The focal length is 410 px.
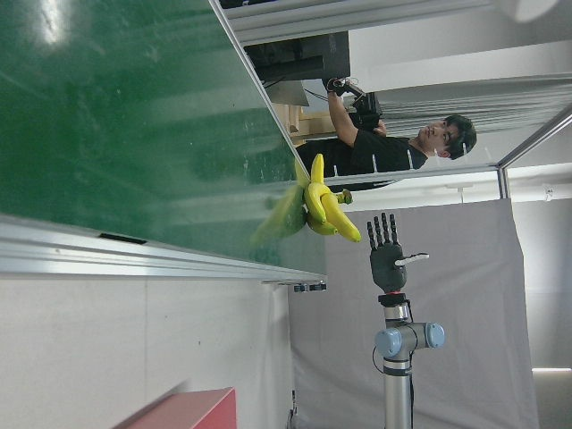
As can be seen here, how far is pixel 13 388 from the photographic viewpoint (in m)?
0.39

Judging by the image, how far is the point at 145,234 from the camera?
0.816 ft

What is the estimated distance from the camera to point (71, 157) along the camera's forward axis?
7.45 inches

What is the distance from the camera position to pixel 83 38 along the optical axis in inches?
8.02

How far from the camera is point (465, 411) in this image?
1.57 metres

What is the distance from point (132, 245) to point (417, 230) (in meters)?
1.60

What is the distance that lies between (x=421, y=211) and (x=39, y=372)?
60.62 inches

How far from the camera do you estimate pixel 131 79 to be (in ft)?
0.81

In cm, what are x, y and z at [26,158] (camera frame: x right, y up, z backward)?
(-10.4, 2.2, -16.3)

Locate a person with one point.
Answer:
(393, 142)

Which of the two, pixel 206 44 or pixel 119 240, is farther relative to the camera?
pixel 206 44

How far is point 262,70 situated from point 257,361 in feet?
2.91

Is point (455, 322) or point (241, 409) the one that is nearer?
point (241, 409)

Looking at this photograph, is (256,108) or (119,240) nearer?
(119,240)

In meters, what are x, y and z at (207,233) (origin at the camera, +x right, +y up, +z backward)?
(-0.068, -0.017, -0.355)

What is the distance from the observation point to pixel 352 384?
1.70m

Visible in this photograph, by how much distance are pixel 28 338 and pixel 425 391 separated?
155.1cm

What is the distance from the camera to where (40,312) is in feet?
1.41
